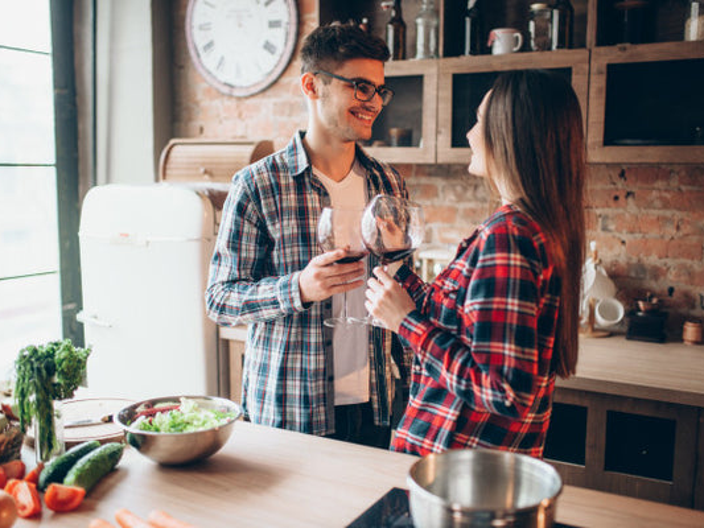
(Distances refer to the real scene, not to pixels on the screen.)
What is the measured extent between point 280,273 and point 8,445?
0.78 metres

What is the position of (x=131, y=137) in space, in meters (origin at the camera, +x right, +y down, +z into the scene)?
(-1.16, -0.66, 3.60)

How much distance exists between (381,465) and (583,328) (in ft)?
5.54

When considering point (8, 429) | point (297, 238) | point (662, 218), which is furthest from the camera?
point (662, 218)

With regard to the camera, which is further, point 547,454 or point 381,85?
point 547,454

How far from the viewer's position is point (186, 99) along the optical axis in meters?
3.68

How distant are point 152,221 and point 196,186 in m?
0.24

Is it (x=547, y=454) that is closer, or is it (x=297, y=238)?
(x=297, y=238)

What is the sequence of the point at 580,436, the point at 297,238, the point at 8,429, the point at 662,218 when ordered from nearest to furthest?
the point at 8,429 → the point at 297,238 → the point at 580,436 → the point at 662,218

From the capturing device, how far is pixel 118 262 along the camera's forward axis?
2997 mm

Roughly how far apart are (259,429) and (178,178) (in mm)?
1982

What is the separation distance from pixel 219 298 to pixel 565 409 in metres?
1.28

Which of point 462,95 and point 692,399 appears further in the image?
point 462,95

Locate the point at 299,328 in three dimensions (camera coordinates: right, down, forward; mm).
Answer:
(-140, 169, 1818)

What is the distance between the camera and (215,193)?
2.92m

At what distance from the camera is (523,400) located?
3.73 ft

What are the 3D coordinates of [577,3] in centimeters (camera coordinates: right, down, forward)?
(91, -105, 278)

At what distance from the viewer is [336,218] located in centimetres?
140

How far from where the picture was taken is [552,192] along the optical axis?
4.03ft

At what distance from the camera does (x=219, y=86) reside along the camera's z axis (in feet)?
11.7

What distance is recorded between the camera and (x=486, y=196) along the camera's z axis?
10.1 feet

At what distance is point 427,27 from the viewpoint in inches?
113

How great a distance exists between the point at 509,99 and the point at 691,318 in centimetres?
192
